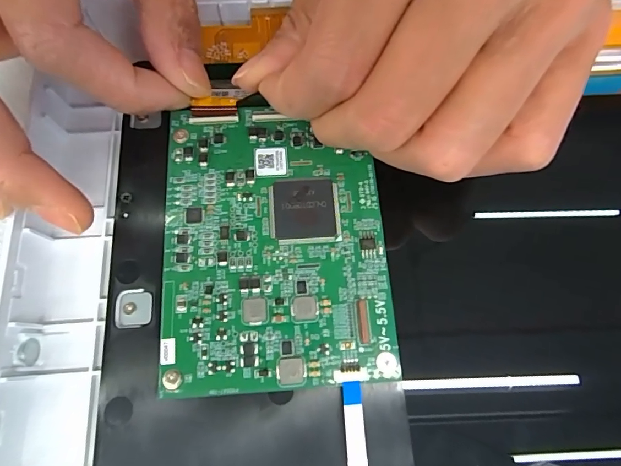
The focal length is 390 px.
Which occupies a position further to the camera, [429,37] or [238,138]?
[238,138]

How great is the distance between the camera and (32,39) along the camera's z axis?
0.10 m

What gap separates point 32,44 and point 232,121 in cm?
5.8

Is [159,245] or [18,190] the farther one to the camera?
[159,245]

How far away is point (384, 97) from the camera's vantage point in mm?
92

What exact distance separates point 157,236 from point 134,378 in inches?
1.74

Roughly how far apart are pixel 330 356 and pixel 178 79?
10.0 centimetres

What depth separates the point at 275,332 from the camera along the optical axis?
0.377 feet

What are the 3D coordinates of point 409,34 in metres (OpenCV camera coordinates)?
(0.022, -0.045, 0.087)

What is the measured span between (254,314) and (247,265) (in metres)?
0.02

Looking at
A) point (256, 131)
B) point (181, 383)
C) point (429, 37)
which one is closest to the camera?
point (429, 37)

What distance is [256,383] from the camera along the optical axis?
0.362 ft

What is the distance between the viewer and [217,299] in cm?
11.7

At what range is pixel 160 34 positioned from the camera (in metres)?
0.12

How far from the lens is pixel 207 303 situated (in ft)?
0.38

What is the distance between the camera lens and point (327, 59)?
9.4 centimetres

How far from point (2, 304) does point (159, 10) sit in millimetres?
99

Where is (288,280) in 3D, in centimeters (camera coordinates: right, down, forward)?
(-0.7, 1.5, 12.0)

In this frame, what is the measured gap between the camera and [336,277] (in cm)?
12.1

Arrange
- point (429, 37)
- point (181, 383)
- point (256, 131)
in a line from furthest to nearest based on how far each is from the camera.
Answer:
point (256, 131) > point (181, 383) > point (429, 37)

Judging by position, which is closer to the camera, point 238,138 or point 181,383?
point 181,383

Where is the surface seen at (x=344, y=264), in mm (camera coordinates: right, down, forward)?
(11, 10, 122)
